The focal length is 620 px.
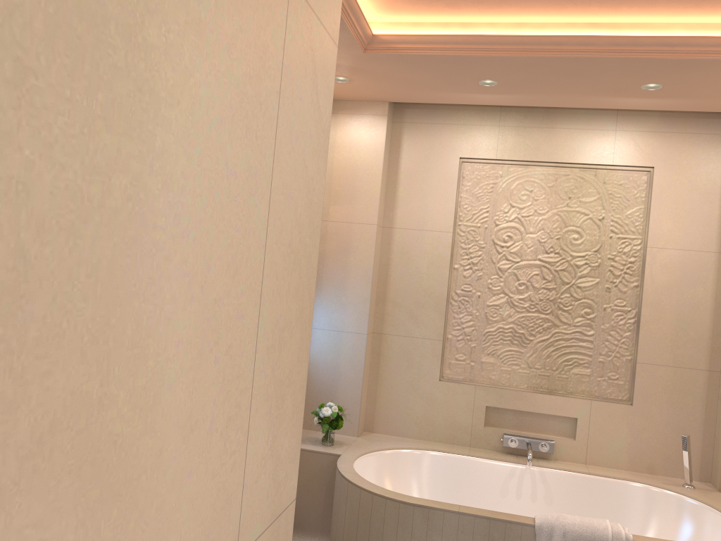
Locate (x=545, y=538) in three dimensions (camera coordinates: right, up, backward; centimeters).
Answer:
(74, -107, -249)

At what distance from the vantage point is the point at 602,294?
3.52 m

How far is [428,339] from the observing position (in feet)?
12.1

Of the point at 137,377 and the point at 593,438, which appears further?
the point at 593,438

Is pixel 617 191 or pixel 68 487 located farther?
pixel 617 191

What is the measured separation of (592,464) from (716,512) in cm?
66

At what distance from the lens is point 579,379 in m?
3.53

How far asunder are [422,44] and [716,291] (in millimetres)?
2073

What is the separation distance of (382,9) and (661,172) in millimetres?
1818

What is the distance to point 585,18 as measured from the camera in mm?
2643

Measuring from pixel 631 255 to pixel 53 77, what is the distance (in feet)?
11.7

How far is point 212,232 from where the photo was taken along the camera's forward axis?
1.80 ft

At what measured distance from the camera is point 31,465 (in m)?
0.36

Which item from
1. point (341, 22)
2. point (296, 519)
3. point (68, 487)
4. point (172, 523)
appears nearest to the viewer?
point (68, 487)

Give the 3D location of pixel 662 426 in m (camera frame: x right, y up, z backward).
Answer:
(1.65, -0.85, -3.41)

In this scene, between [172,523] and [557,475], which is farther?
[557,475]

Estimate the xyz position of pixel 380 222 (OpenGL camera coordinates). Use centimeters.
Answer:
(12, 28, -371)

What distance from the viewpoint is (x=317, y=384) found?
145 inches

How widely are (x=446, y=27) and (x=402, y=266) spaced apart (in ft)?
4.68

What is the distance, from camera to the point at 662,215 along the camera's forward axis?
3.44 meters

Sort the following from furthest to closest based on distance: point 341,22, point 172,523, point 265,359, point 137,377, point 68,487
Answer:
point 341,22 → point 265,359 → point 172,523 → point 137,377 → point 68,487

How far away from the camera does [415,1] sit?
2626 millimetres

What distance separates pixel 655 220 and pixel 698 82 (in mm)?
833
